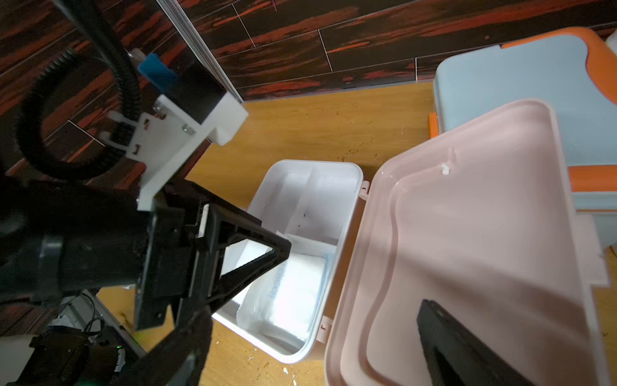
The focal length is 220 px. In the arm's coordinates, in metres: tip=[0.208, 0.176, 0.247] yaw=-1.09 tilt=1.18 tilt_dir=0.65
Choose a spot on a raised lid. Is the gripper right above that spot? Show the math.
Raised lid: pixel (467, 234)
Where the gripper would land: (364, 345)
Gap right in the image ≈ 0.093 m
Gap up in the image ≈ 0.060 m
Image right, in the arm's axes = (cos(yaw), sin(yaw)) = (cos(-1.09), sin(-1.09)) = (0.462, -0.887)
Image up, in the arm's axes = (-sin(yaw), cos(yaw)) = (0.887, 0.462)
Move = gap right × image right + gap up × image up = 0.093 × (0.462, -0.887) + 0.060 × (0.887, 0.462) = (0.096, -0.055) m
Goal = tip + move = (0.208, 0.176) + (0.096, -0.055) = (0.304, 0.121) m
Distance to move = √(0.096² + (-0.055)²) = 0.111 m
Lined up (within 0.02 m)? 0.111 ≥ 0.02, so no
